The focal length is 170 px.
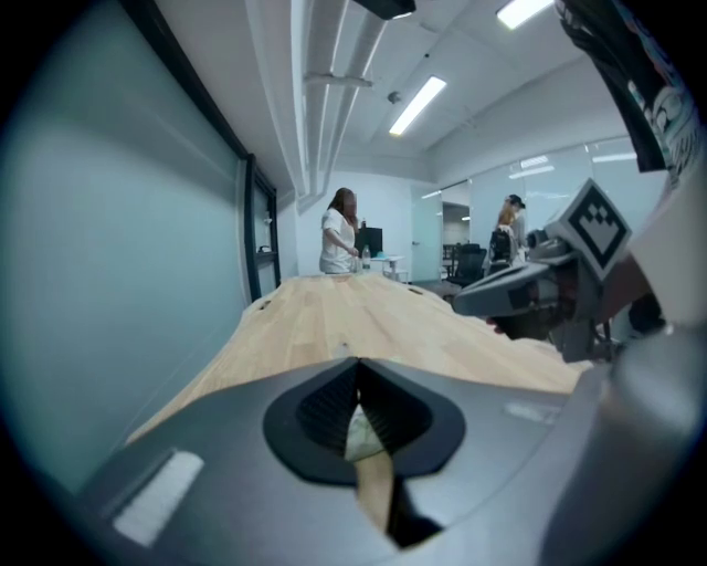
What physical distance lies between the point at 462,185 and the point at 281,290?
157.03 inches

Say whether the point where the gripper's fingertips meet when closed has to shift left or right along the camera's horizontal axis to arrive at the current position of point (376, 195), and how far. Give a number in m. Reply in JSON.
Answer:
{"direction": "right", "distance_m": 0.388}

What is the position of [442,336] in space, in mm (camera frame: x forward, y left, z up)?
(359, -208, -138)

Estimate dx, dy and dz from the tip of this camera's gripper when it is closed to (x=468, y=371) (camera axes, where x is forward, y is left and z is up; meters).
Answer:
(0.128, -0.193, -0.111)

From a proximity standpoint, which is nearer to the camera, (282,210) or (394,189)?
(282,210)

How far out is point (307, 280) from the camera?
1.046 m

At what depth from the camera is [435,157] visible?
2998 mm

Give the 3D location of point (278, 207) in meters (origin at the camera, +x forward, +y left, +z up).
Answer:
(1.792, 0.898, 0.847)

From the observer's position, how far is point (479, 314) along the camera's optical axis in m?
0.139

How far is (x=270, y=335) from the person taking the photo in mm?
385

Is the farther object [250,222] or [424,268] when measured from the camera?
[424,268]

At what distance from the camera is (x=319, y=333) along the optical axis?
40.1 centimetres

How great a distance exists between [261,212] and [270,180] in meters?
0.357

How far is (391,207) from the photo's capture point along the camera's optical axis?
3011 millimetres

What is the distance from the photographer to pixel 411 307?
1.807 feet

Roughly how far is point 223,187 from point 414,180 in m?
3.384

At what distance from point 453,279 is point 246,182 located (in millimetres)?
3021

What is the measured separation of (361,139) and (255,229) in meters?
2.662

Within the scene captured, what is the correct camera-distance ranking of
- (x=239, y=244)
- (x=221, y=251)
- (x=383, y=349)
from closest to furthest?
(x=383, y=349)
(x=221, y=251)
(x=239, y=244)

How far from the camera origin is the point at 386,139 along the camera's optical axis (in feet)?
9.036

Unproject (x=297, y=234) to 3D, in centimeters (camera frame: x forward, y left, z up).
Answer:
(196.2, 70.3, 54.0)

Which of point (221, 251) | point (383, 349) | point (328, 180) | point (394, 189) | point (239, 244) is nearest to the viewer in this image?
point (383, 349)

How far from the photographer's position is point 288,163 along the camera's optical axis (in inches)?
51.68

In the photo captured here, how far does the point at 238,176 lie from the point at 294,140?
0.572 meters

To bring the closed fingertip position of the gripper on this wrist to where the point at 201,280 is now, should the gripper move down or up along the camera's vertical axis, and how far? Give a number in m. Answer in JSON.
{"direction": "up", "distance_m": 0.045}

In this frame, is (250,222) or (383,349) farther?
(250,222)

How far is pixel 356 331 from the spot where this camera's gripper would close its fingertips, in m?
0.309
